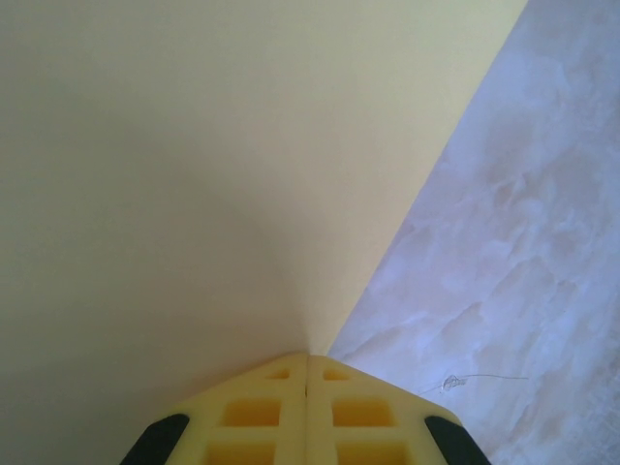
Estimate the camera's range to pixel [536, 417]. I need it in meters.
Approx. 0.186 meters
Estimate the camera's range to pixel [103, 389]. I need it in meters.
Approx. 0.070 meters
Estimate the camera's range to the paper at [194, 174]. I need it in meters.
Approx. 0.066 meters
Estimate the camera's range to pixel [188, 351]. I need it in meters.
Approx. 0.076 meters
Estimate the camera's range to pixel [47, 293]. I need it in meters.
Approx. 0.060 meters
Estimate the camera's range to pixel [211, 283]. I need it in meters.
Approx. 0.074 meters
